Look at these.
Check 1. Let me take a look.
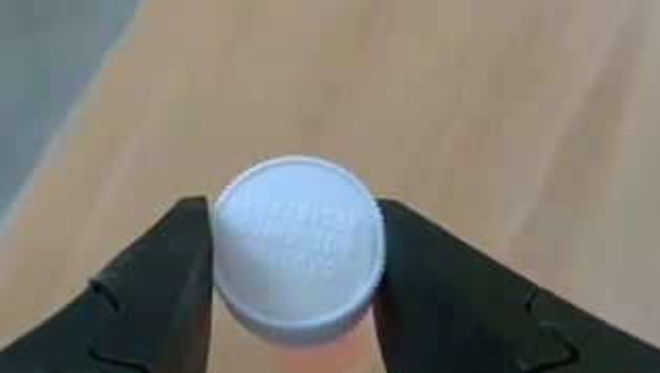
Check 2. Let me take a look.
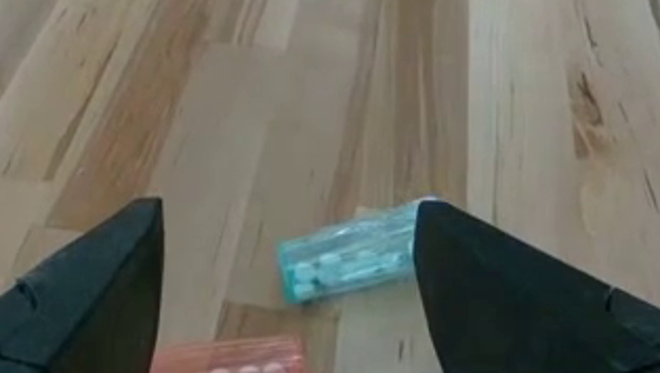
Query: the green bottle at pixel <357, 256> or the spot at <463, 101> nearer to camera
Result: green bottle at pixel <357, 256>
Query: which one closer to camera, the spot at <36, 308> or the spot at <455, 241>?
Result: spot at <36, 308>
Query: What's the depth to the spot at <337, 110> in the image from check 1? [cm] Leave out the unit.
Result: 19.1
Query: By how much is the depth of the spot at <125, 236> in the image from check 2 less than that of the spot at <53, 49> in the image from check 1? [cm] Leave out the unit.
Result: 126.5
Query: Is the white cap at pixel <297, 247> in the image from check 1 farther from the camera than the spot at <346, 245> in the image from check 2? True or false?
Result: false
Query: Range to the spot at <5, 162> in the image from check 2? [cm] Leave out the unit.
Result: 29.0
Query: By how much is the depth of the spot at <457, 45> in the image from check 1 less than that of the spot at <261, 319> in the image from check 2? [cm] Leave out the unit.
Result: 5.6
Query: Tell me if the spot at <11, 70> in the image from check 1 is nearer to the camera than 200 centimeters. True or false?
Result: true
